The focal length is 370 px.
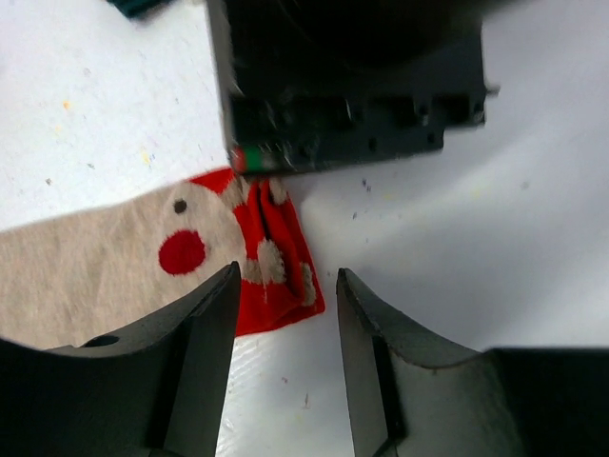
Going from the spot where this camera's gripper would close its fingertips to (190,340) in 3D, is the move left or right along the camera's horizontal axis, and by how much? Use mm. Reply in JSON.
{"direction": "left", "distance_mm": 20}

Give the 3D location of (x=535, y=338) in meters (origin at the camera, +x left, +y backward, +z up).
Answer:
(-0.106, -0.169, -0.049)

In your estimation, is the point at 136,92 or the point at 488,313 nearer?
the point at 488,313

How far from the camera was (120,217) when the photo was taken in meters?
0.196

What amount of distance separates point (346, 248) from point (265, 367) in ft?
0.232

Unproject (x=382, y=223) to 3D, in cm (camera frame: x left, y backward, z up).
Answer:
(-3.8, -18.0, 0.4)

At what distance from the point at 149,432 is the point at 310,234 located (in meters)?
0.125

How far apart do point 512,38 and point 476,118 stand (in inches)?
4.13

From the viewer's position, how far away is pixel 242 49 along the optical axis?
77 mm

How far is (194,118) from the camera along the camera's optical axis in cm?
19.5

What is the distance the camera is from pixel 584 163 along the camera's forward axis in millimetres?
171

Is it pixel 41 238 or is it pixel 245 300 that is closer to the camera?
pixel 245 300

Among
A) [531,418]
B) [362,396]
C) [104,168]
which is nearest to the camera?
[531,418]

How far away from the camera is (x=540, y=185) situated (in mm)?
173

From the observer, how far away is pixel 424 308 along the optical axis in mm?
175

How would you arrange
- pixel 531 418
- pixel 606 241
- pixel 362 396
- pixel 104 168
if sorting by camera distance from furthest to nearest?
pixel 104 168 > pixel 606 241 > pixel 362 396 > pixel 531 418

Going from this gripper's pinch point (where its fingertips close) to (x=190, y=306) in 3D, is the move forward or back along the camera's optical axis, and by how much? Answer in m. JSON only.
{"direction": "back", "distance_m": 0.050}

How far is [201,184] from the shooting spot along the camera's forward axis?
0.625ft

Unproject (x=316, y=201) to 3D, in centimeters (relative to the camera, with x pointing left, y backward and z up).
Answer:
(-0.7, -18.4, 1.5)

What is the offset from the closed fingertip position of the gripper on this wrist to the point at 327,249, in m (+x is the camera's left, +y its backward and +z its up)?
(-0.018, -0.033, 0.008)

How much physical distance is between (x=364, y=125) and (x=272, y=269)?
0.086 m

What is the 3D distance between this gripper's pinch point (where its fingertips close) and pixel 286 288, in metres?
0.020

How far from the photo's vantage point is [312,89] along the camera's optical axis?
0.278ft

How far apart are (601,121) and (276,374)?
0.195 m

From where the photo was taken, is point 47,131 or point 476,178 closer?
point 476,178

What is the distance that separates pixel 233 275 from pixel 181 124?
0.333 feet

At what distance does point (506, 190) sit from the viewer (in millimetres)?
174
